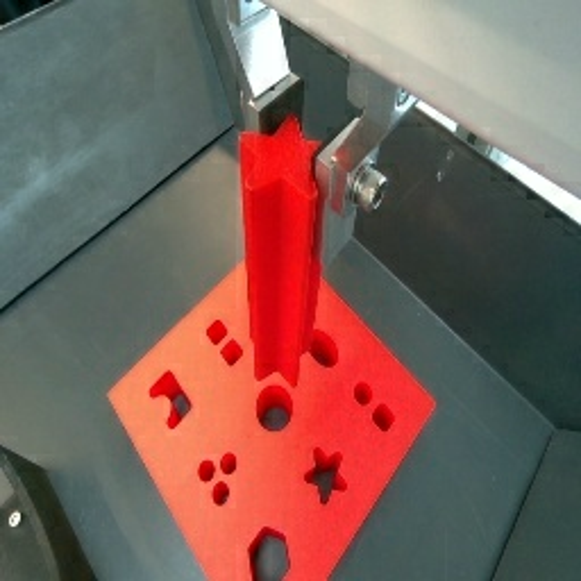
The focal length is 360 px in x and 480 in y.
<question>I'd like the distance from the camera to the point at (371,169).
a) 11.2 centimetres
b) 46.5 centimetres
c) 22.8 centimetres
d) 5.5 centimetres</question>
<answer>a) 11.2 centimetres</answer>
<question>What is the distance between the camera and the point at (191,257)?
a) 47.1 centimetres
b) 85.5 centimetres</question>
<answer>a) 47.1 centimetres</answer>
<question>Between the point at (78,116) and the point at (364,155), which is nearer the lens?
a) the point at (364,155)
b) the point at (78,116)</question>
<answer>a) the point at (364,155)</answer>
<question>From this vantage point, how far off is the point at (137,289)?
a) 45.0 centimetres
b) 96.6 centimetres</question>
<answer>a) 45.0 centimetres</answer>
